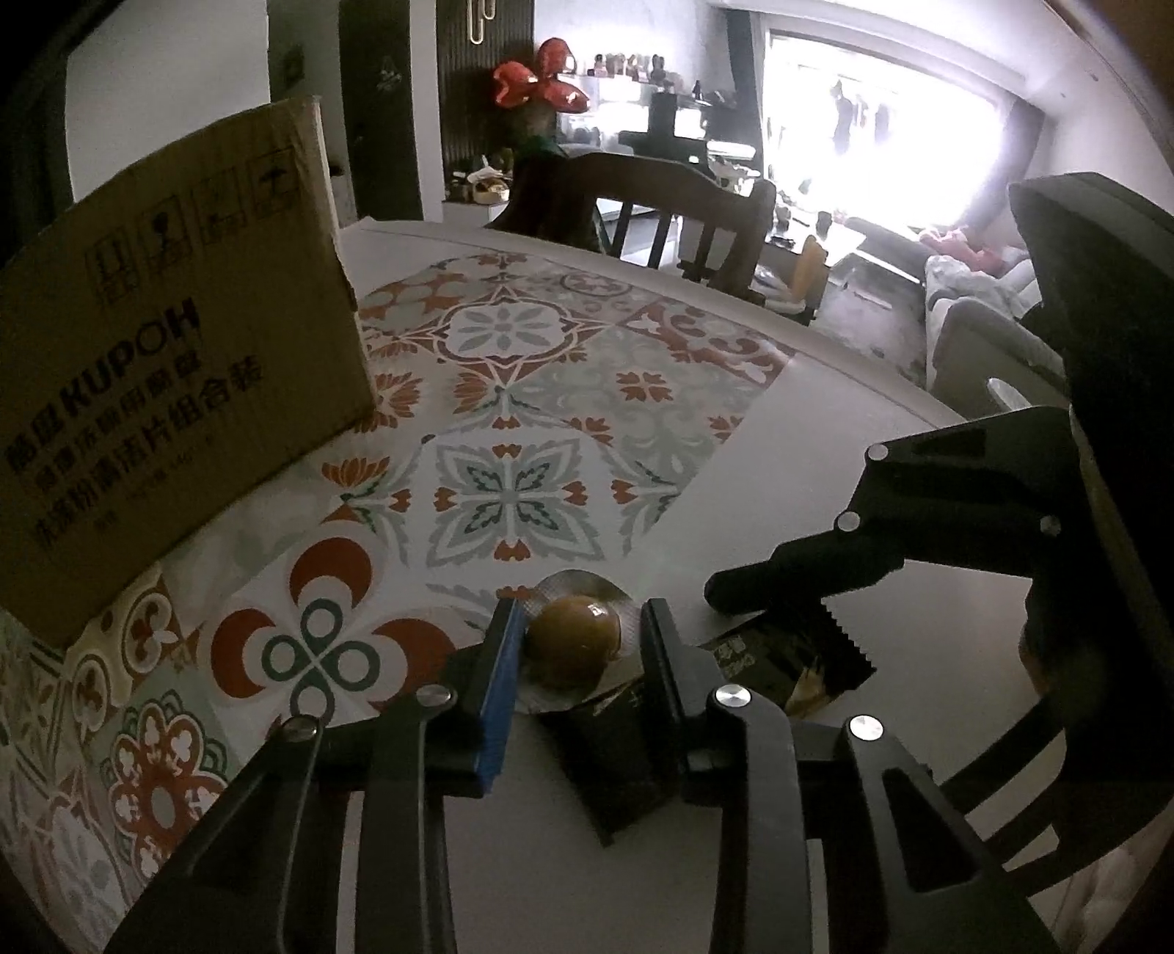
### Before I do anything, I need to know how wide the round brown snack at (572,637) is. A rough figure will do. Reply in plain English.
Edge to edge, the round brown snack at (572,637) spans 2 centimeters.

